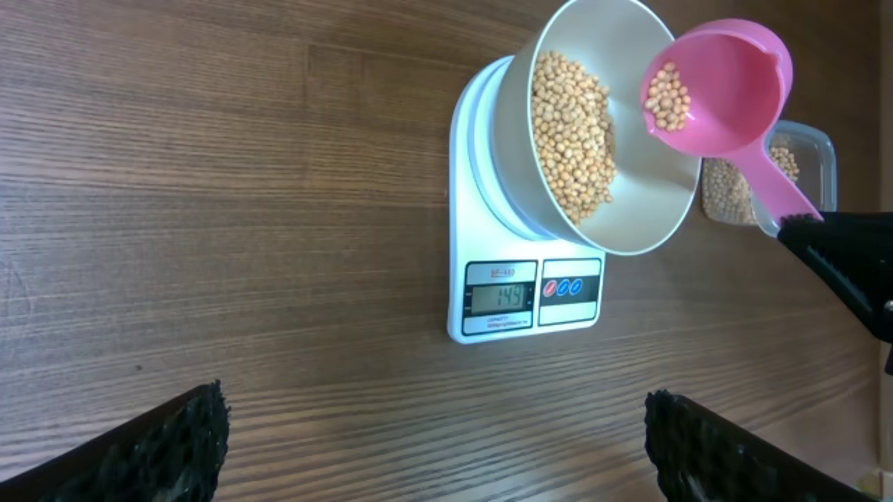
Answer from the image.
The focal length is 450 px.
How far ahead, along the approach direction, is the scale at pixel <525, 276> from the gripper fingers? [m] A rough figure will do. 0.24 m.
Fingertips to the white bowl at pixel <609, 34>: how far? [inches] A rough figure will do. 12 in.
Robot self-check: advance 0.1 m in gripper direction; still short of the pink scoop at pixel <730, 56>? Yes.
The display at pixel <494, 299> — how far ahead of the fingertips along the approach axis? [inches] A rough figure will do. 9 in.
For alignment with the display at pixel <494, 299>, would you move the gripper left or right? Right.
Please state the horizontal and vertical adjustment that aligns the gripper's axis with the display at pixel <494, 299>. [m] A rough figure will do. 0.04 m right / 0.11 m down.
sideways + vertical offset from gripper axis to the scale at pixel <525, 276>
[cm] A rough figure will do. 6 cm right / 10 cm down.
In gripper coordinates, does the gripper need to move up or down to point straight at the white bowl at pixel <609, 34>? Up.
